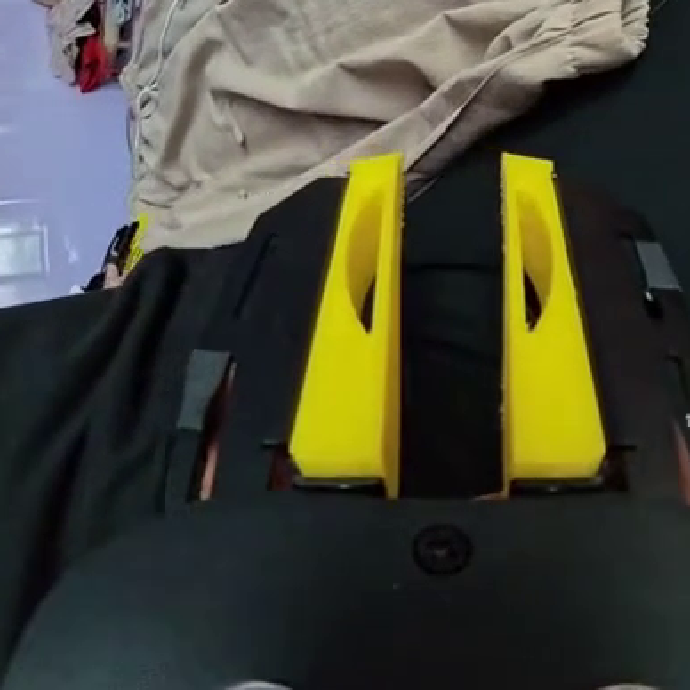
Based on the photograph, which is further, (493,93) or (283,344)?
(493,93)

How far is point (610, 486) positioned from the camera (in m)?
0.063

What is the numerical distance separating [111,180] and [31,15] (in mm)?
1077

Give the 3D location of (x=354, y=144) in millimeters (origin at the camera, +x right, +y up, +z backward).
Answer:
(5, 160, -386)

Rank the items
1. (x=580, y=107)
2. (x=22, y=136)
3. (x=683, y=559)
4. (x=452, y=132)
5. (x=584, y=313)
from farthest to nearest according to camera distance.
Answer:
(x=22, y=136), (x=452, y=132), (x=580, y=107), (x=584, y=313), (x=683, y=559)

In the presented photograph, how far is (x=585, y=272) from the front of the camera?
80 millimetres

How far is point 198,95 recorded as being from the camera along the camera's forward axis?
585mm

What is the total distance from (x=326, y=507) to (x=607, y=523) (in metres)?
0.032

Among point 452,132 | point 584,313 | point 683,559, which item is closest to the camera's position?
point 683,559

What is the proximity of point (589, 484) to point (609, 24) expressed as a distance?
0.548 ft

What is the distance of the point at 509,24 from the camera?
227 millimetres

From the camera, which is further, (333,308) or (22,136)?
(22,136)

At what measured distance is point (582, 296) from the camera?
3.05 inches

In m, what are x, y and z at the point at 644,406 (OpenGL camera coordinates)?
(0.042, -0.011, -0.065)

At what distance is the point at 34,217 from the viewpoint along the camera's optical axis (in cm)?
240.7

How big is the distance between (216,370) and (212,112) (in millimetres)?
578

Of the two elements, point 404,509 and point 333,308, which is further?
point 333,308

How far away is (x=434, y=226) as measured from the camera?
24.3 cm

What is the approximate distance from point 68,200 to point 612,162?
9.442 feet

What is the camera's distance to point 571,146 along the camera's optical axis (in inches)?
7.03

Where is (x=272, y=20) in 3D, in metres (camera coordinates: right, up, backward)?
(-0.079, 0.288, -0.397)

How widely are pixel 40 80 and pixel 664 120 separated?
10.117 ft

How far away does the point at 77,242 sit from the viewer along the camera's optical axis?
2.523 meters
